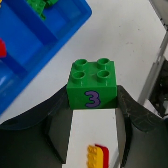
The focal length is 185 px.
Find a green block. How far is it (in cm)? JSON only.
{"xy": [91, 90], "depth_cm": 11.8}
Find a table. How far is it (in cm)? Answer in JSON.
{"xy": [118, 24], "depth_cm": 55.2}
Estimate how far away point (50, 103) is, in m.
0.100
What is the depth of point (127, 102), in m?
0.102
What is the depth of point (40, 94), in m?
0.366
